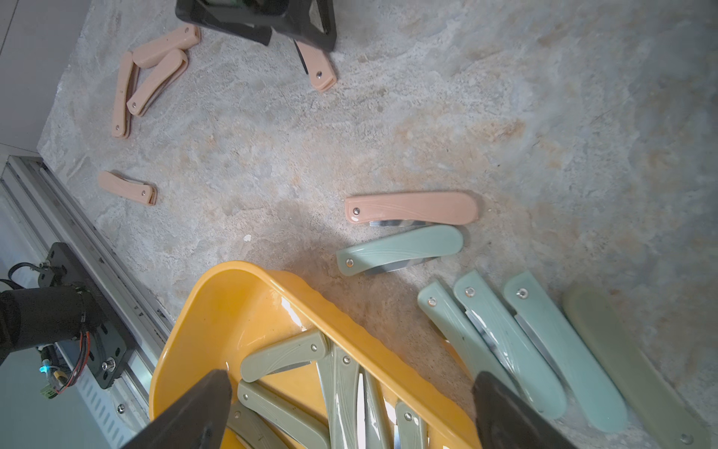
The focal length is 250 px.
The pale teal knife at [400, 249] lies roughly five inches from the fingertips.
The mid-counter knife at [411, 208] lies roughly five inches from the fingertips.
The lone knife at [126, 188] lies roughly fifteen inches from the fingertips.
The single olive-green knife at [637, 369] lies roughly seven inches from the fingertips.
